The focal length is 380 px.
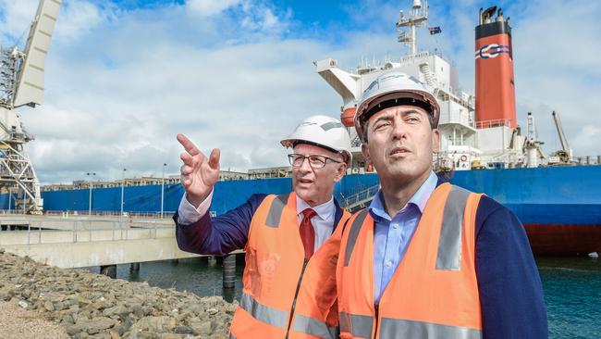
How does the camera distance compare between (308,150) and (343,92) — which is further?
(343,92)

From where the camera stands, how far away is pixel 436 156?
59.3 ft

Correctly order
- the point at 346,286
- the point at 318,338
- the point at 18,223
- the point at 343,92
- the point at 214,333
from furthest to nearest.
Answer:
the point at 343,92 → the point at 18,223 → the point at 214,333 → the point at 318,338 → the point at 346,286

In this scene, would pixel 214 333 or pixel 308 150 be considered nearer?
pixel 308 150

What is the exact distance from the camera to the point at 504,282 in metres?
1.20

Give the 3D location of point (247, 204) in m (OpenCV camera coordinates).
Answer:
(-0.37, 0.24, 2.59)

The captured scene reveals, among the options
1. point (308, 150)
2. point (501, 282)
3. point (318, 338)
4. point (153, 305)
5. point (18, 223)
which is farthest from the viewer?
point (18, 223)

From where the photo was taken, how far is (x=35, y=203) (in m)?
31.2

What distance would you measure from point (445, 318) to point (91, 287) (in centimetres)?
910

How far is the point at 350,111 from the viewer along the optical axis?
2069cm

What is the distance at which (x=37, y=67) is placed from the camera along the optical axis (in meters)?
31.7

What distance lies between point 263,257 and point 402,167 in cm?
111

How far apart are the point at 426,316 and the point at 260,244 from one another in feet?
4.00

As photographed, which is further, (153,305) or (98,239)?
(98,239)

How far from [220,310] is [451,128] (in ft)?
62.0

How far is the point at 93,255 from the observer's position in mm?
13078

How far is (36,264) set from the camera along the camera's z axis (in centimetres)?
1100

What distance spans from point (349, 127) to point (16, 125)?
28.2 m

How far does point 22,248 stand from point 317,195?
13.7m

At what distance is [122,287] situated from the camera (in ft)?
29.8

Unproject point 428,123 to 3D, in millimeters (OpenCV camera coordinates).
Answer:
(571, -204, 1678)

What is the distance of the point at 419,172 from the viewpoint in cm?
158

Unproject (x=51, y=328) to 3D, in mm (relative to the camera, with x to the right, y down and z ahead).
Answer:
(-3542, 2254, 5344)
